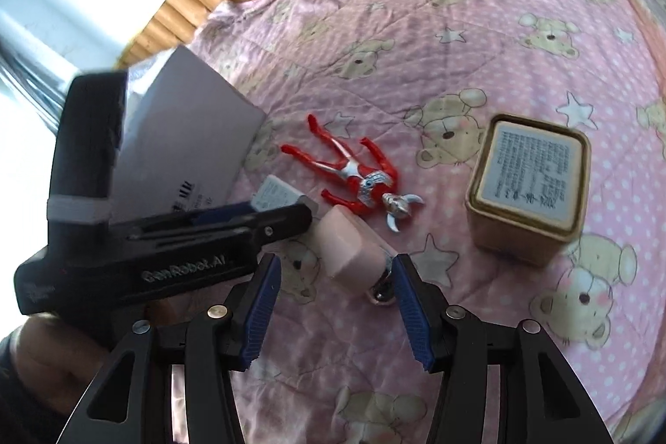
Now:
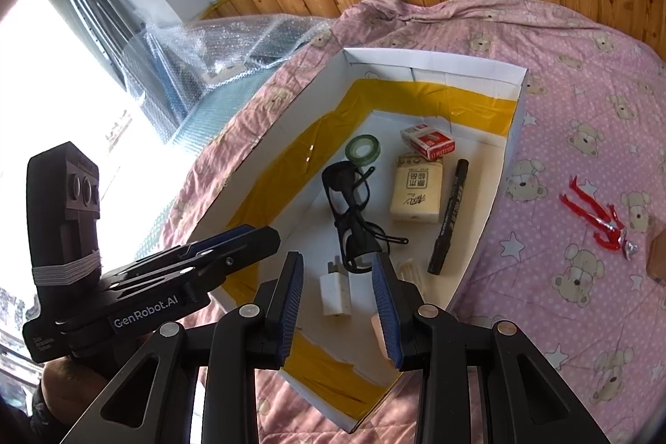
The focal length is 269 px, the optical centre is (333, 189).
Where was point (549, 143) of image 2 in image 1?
[303, 88]
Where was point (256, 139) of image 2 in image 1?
hidden
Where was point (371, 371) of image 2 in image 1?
hidden
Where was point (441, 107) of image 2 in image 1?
hidden
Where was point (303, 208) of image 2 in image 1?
hidden
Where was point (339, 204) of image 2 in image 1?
hidden
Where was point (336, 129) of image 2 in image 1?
hidden
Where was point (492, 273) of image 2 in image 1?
hidden
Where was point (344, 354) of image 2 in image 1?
hidden
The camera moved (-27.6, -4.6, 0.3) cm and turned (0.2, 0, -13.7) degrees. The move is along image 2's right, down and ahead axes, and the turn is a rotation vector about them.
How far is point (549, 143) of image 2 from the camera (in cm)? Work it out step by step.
Same point in image 1: (303, 88)
Lens distortion: too large to triangulate
Depth ≈ 25.2 cm
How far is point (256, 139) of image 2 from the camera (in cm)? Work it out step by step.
Same point in image 1: hidden, so can't triangulate
Depth ≈ 48.5 cm
